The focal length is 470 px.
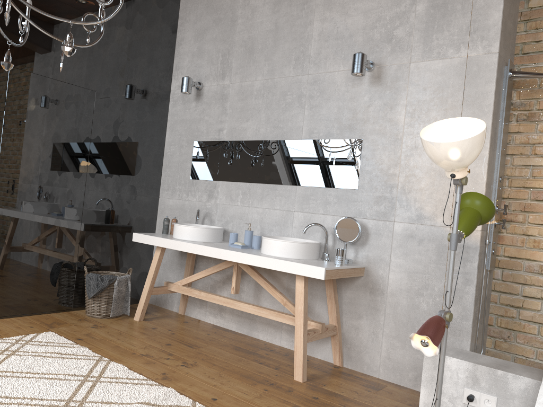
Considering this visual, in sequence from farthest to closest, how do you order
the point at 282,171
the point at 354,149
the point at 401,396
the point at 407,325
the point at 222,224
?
the point at 222,224, the point at 282,171, the point at 354,149, the point at 407,325, the point at 401,396

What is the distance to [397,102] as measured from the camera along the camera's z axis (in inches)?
132

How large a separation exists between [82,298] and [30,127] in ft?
5.20

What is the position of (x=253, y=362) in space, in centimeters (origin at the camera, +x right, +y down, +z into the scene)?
(-13, 113, 336)

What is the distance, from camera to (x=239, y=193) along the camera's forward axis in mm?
4219

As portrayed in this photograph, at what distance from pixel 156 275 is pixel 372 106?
2319mm

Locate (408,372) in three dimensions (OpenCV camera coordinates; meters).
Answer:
(0.92, 1.14, 3.17)

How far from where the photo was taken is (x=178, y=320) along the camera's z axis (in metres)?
4.31

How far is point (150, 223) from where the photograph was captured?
15.9 ft

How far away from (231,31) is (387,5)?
1.58 meters

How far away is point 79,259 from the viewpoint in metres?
4.26

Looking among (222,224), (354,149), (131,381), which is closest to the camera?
(131,381)

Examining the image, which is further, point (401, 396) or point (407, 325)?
point (407, 325)

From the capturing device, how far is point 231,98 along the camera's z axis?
4373 millimetres

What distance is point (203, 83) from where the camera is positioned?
4.63m

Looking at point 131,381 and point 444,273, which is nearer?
point 131,381

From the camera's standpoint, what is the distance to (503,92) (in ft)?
7.69

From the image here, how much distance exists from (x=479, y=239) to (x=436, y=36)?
158cm

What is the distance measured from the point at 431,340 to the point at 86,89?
3.60 meters

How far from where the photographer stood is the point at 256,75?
4208 millimetres

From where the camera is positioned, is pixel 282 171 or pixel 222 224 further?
pixel 222 224

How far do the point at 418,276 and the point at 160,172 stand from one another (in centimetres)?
288

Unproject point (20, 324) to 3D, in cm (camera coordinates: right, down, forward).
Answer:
(-196, 95, 367)
